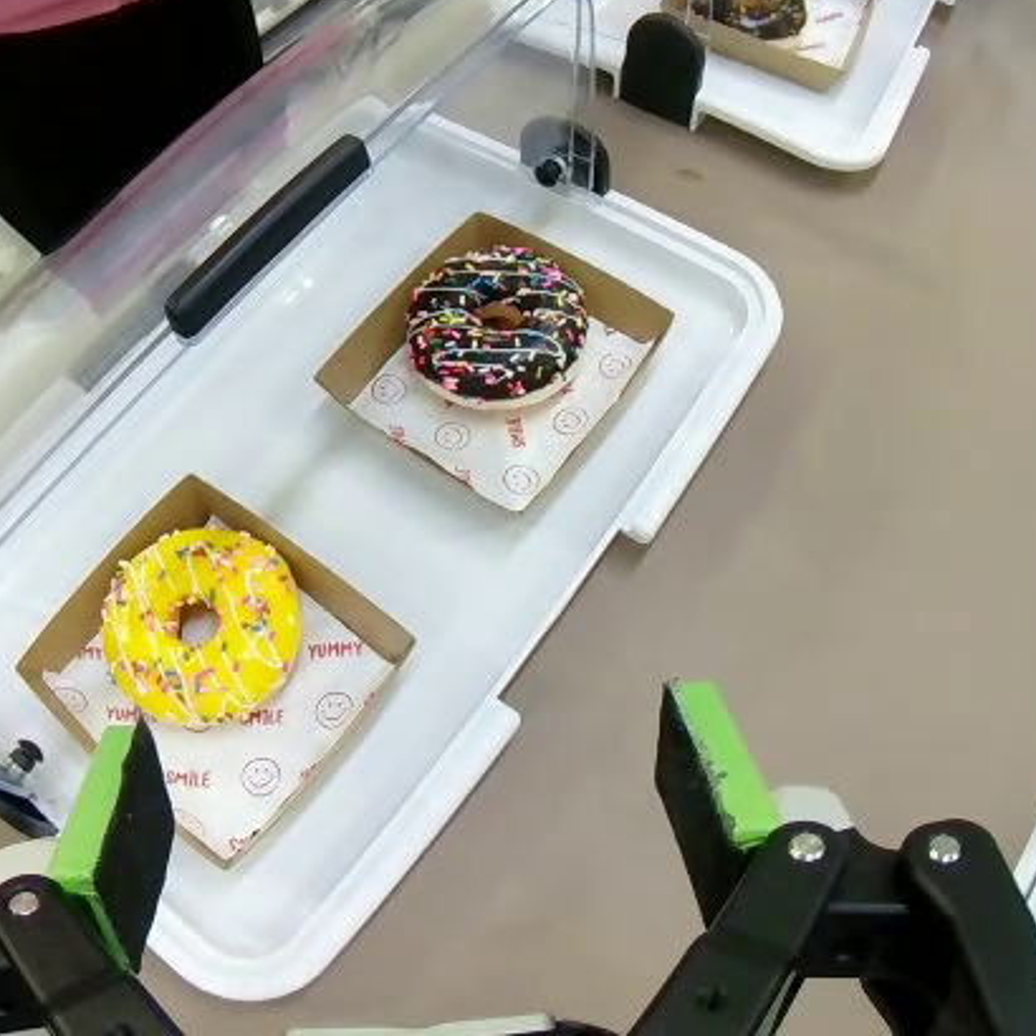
Can you tell me if the yellow donut @ (208,683) is right or left of the sprinkled chocolate donut @ (499,317) in this shot?
=> left
Is the width of the sprinkled chocolate donut @ (499,317) over 4 centimetres? (Y/N)
=> Y
On the screen, which way vertically is the sprinkled chocolate donut @ (499,317) from the yellow donut @ (208,683)? Up or down?
=> up
Given a maximum jaw aperture of 22 centimetres, is the yellow donut @ (208,683) too wide to be grasped between the jaws? (Y/N)
=> N
